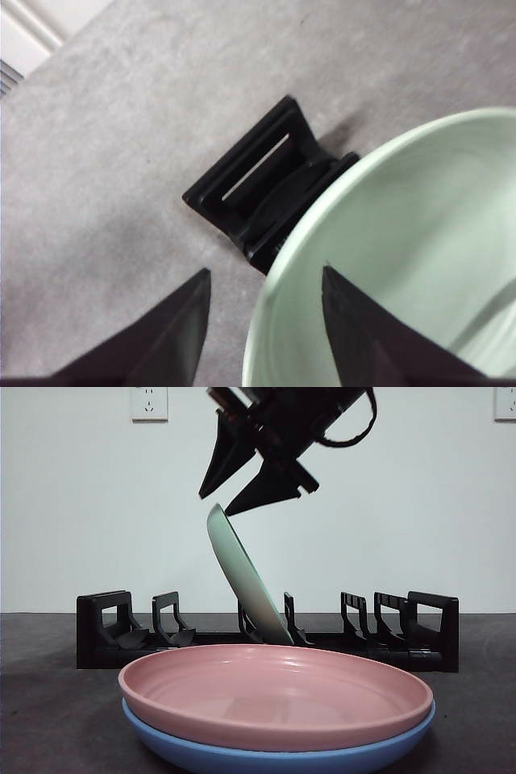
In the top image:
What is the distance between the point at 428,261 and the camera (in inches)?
7.33

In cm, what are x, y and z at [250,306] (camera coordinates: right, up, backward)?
(-1.2, -9.3, -29.7)

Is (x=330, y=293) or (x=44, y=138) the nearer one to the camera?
(x=330, y=293)

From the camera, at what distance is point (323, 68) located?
375 millimetres

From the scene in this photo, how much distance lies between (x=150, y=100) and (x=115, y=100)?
59mm

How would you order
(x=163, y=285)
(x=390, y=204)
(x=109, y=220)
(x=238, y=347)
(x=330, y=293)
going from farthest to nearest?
1. (x=109, y=220)
2. (x=163, y=285)
3. (x=238, y=347)
4. (x=390, y=204)
5. (x=330, y=293)

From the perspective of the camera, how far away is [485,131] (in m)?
0.143

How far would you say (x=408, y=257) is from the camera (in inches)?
7.06

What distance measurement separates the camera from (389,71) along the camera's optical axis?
34.4 cm

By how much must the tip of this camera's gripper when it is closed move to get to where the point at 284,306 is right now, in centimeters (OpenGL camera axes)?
(0.7, -1.5, -1.9)

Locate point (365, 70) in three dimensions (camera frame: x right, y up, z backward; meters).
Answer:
(0.098, 0.118, -0.354)

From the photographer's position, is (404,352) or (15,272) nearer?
(404,352)

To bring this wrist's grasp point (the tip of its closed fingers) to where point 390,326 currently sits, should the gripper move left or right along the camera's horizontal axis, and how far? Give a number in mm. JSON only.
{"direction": "right", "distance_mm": 27}

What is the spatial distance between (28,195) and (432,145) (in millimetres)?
483

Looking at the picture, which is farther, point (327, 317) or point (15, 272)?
point (15, 272)

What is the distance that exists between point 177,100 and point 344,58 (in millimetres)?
197

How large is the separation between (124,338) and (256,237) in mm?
199

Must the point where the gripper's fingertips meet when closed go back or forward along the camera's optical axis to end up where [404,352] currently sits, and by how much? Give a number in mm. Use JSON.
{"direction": "back", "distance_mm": 50}

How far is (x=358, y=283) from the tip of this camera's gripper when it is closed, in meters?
0.064

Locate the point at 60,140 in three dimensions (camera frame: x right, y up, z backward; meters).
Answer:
(-0.271, 0.069, -0.485)

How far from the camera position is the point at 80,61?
54.8 centimetres

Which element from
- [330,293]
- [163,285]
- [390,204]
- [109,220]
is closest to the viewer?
[330,293]

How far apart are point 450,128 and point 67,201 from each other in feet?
1.392

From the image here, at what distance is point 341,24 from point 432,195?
0.946 feet

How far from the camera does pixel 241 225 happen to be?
0.960 feet

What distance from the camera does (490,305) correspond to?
0.202 meters

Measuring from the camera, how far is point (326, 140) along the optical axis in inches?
13.27
